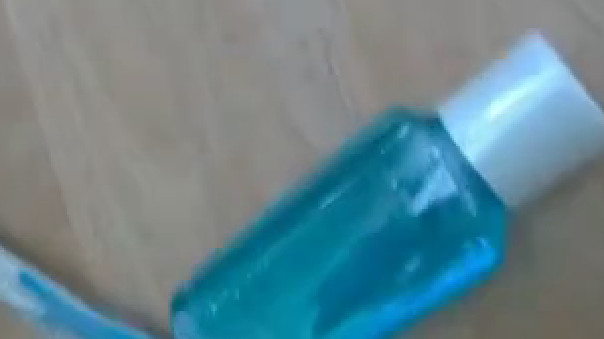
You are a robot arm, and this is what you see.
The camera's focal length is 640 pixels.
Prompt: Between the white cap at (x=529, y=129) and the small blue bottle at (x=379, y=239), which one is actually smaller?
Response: The white cap

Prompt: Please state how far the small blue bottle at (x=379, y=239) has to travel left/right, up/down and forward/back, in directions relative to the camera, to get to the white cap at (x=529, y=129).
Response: Right: 2.3 centimetres; up: 1.8 centimetres; back: 1.1 centimetres

